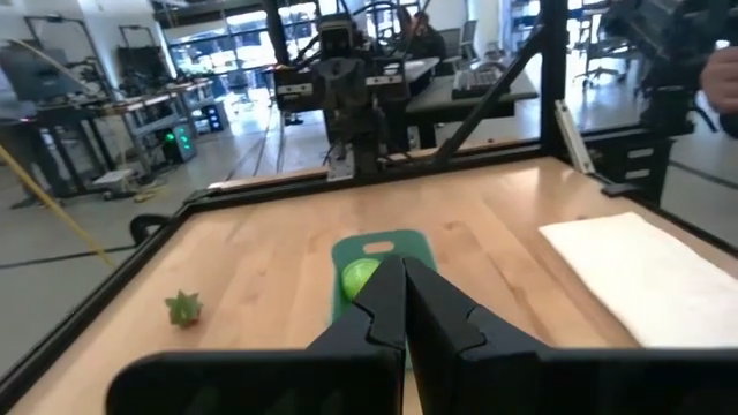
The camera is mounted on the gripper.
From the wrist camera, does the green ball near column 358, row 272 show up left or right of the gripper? Left.
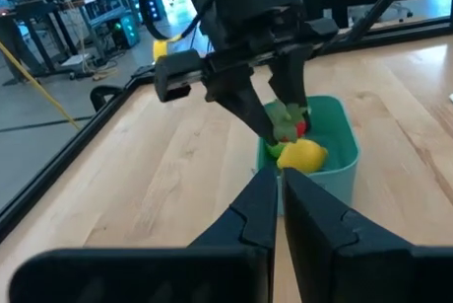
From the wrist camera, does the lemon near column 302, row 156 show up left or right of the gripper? Right.
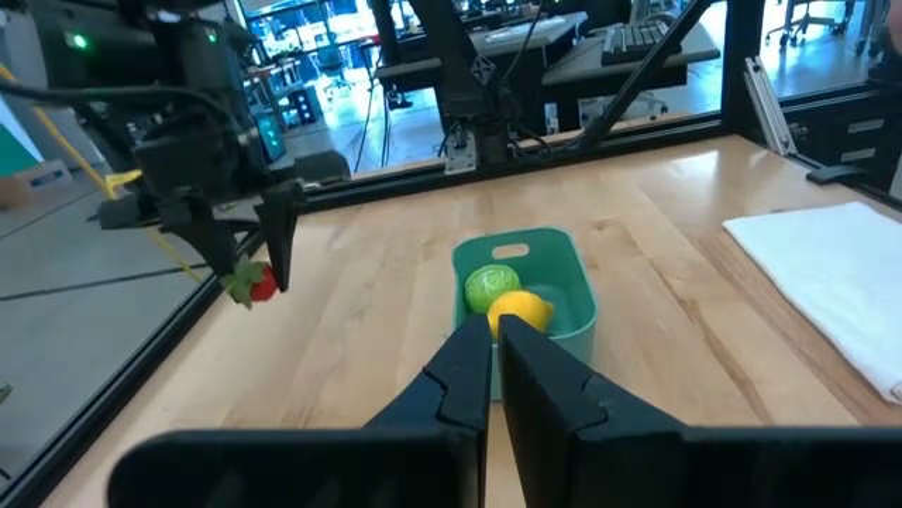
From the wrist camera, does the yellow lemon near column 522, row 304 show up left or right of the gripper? Right.
